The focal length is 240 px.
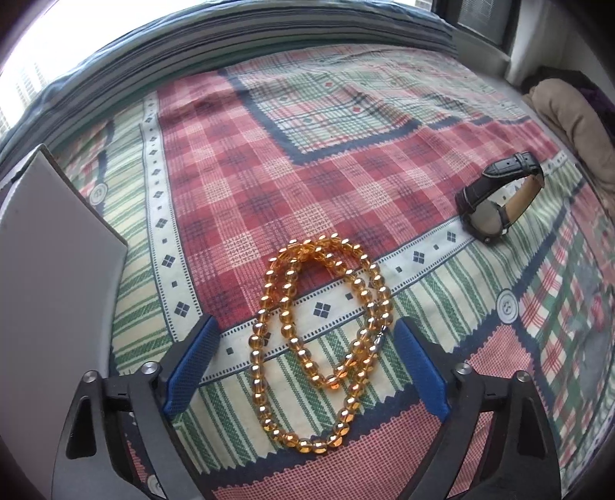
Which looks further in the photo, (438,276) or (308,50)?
(308,50)

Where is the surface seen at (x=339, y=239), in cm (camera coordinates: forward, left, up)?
(13.1, -1.9, 0.9)

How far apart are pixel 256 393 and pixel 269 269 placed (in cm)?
6.4

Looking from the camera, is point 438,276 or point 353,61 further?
point 353,61

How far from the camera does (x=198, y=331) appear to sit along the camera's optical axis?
95 millimetres

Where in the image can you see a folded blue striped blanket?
(269, 50)

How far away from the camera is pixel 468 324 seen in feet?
0.365

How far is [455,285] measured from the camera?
122mm

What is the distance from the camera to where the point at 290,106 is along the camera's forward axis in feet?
0.669

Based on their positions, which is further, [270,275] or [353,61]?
[353,61]

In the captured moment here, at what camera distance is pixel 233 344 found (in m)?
0.109

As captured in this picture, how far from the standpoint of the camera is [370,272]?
4.88 inches

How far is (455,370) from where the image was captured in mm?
66

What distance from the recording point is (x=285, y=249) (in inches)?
4.95

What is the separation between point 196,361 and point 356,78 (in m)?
0.323

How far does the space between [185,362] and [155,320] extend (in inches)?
2.14

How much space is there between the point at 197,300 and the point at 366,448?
0.388 ft

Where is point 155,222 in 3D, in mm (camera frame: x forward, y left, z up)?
(142, 105, 22)

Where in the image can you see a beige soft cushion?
(568, 119)
